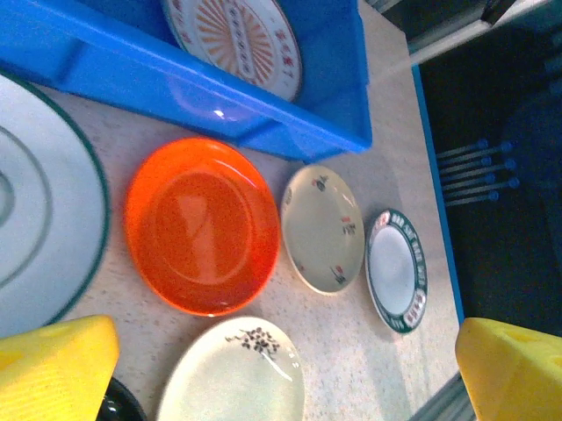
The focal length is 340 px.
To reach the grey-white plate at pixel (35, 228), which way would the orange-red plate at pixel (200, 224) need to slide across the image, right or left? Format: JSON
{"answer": "left"}

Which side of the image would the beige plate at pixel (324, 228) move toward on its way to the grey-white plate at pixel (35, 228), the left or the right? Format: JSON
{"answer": "left"}

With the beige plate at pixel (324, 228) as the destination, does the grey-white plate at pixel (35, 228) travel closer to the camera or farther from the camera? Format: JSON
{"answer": "farther"}

